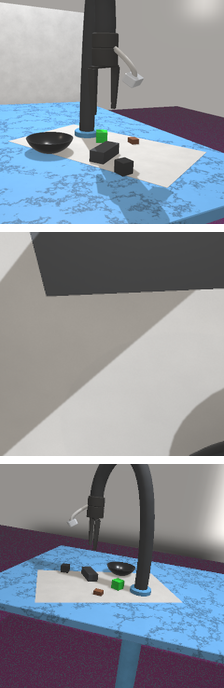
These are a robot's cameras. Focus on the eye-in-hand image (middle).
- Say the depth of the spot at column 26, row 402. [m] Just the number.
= 0.316
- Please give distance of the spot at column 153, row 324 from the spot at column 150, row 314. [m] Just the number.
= 0.006
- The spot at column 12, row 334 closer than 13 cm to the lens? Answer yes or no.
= no
